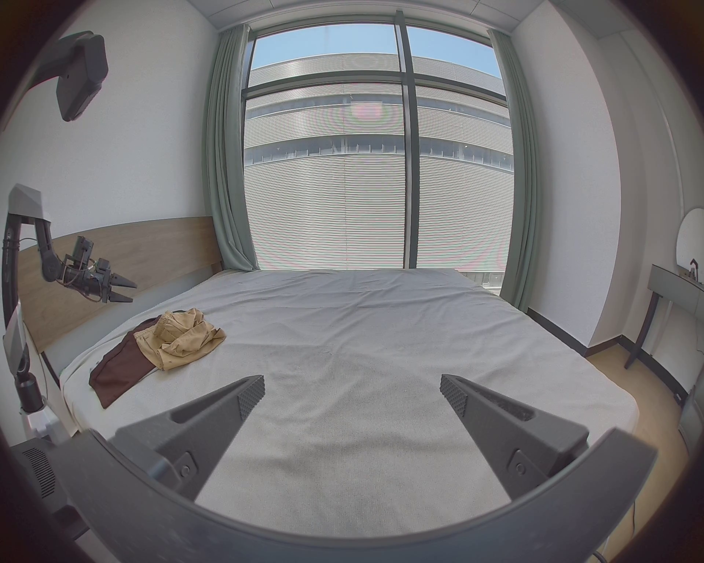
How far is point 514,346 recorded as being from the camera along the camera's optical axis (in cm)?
48.1

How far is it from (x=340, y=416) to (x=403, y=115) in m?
1.91

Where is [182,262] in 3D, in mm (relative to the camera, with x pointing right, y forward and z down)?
(-1166, 1042, -133)

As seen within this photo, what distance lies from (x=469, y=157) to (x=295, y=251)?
1624 millimetres

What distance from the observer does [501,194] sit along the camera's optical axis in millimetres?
1253

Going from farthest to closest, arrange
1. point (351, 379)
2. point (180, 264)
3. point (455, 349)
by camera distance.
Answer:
point (180, 264)
point (455, 349)
point (351, 379)

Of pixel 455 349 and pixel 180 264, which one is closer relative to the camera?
pixel 455 349

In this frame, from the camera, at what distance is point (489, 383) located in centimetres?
36.3

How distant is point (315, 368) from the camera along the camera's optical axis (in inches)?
18.50

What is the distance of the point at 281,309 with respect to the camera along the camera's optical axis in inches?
31.86

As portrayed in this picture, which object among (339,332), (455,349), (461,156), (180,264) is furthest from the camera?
(461,156)

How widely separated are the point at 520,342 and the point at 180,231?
6.246ft

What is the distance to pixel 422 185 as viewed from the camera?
129.6 centimetres

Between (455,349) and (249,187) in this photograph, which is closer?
(455,349)

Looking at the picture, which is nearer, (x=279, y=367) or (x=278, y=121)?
(x=279, y=367)

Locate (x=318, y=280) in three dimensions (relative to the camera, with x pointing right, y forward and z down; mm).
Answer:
(-210, 1199, -9)

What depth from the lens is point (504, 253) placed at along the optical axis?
1390mm

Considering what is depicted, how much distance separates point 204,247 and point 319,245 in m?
0.93

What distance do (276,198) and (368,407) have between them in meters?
1.54

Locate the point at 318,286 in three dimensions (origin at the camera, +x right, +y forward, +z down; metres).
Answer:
(-0.192, 1.094, 0.024)

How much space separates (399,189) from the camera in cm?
141.5

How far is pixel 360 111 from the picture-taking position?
1212 mm

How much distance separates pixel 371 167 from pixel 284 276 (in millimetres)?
1072
